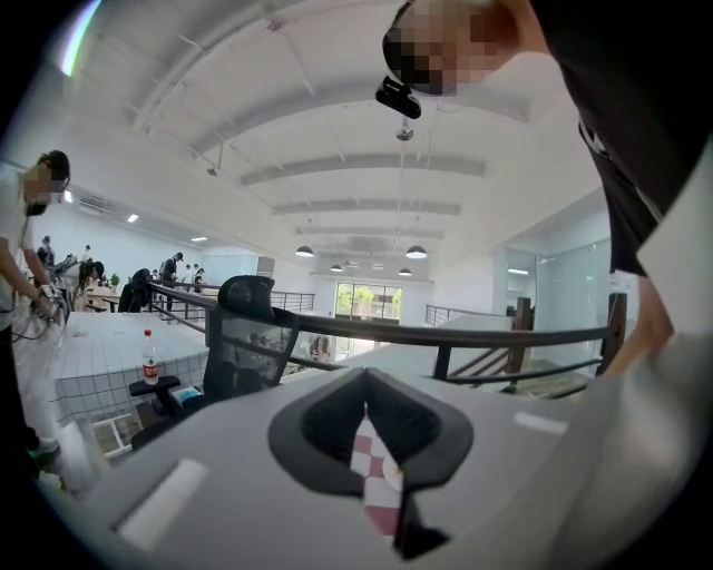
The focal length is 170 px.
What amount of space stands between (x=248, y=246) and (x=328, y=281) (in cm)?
295.6

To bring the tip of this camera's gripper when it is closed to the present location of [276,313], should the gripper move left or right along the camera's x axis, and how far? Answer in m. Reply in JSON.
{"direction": "left", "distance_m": 0.343}

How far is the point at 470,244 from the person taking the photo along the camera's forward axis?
11.702 ft

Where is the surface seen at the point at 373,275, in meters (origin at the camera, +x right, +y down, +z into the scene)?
(0.465, -0.350, 6.014)

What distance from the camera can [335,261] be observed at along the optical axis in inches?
247.32

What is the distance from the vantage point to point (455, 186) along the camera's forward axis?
3.078 metres

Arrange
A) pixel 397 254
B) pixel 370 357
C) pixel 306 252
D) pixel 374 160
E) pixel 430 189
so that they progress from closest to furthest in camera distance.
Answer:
pixel 370 357, pixel 374 160, pixel 430 189, pixel 306 252, pixel 397 254

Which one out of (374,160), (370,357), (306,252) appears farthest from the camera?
(306,252)

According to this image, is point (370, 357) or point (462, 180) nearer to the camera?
point (370, 357)

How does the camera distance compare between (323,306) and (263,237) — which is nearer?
(263,237)

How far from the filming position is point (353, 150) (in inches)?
101.75

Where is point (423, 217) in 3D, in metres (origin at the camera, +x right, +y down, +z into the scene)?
(1.772, -1.908, 4.388)

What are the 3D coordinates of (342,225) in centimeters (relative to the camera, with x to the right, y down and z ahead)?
(-62.0, -203.6, 550.6)

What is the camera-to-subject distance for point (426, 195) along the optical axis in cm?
364.1

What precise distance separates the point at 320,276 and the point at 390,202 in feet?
11.870

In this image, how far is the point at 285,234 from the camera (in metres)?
5.395

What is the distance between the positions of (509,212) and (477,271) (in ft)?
5.008

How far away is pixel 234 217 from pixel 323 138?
2951mm

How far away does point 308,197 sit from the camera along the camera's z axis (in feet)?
13.832

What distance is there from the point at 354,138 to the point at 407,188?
169.3 cm

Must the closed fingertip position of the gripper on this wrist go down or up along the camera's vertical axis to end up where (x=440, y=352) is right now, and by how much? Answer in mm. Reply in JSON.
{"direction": "down", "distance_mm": 232}

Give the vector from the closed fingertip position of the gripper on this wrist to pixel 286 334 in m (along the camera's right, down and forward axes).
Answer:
(-0.288, 0.134, 0.484)

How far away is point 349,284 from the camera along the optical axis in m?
6.082

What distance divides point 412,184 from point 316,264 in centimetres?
441.8

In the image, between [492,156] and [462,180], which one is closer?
[492,156]

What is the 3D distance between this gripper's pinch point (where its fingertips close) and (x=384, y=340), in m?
0.619

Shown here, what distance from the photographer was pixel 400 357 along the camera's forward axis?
183.7 cm
